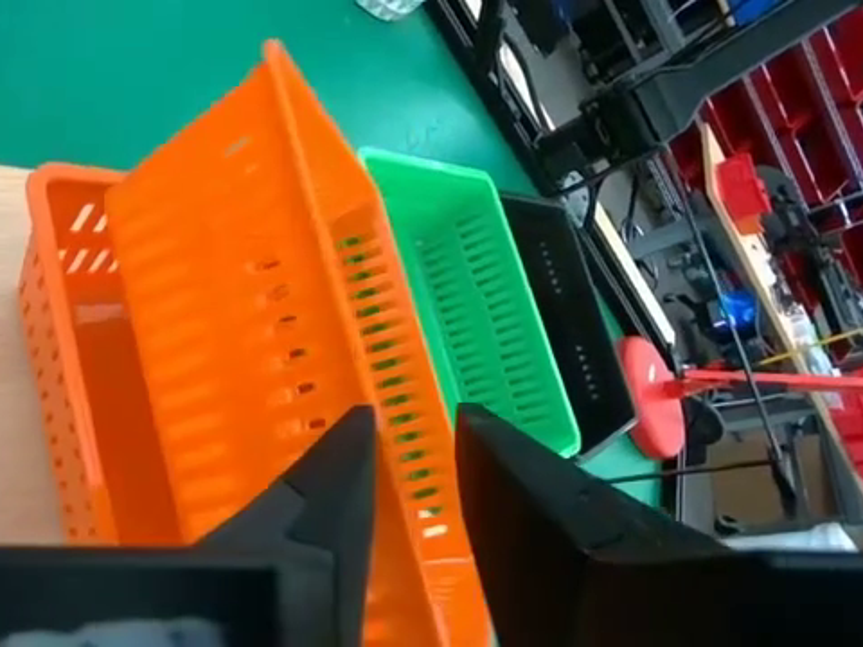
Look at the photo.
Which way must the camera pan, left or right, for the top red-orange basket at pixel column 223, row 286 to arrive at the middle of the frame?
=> Left.
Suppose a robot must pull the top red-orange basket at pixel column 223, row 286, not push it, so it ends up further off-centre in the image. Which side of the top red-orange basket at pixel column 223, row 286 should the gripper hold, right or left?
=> Left.
